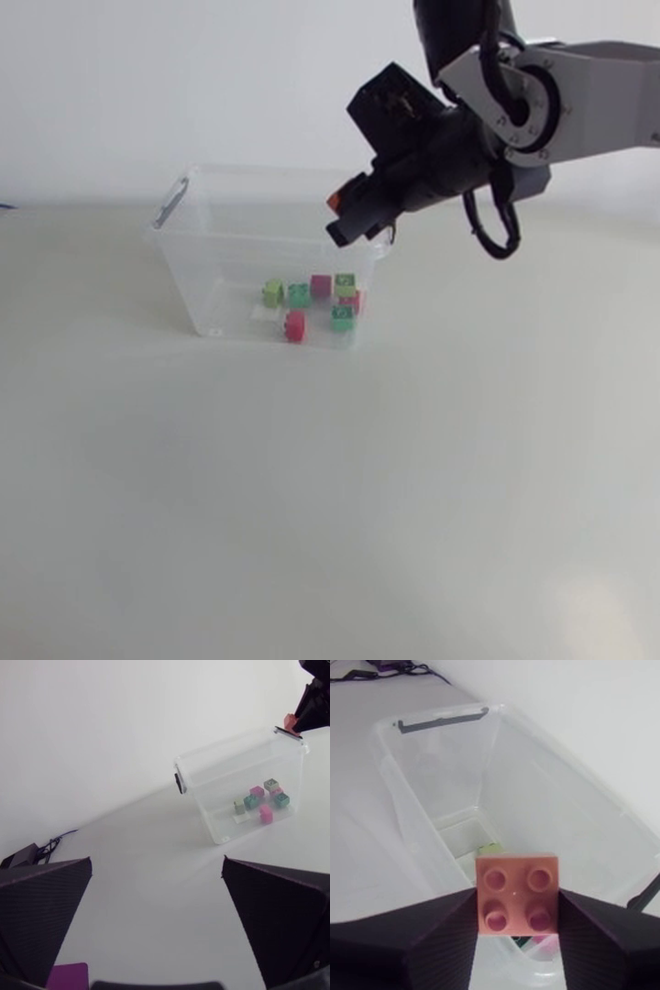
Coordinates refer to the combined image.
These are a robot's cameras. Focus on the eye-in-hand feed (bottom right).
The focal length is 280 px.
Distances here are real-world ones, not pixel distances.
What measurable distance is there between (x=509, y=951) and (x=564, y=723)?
1.727 ft

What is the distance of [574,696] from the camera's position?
1.670 ft

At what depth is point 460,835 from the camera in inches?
16.18

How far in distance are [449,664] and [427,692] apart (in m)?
0.14

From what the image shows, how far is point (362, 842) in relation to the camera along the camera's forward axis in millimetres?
369

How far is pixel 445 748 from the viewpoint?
0.34 metres

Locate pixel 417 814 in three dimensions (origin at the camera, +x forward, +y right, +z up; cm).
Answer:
(19.6, -5.6, 0.7)

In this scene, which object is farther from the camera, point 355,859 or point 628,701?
point 628,701

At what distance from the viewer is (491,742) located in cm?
37.2

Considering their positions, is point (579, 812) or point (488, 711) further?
point (488, 711)

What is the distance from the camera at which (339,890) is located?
12.41 inches

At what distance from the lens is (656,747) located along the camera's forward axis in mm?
430

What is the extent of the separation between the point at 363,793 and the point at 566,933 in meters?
0.43

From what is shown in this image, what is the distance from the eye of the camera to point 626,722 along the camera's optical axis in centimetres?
45.4

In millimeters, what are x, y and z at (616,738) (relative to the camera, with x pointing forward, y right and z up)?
(485, 234, 169)

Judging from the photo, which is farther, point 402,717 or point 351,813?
point 351,813

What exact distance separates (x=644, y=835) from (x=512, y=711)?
0.22 metres
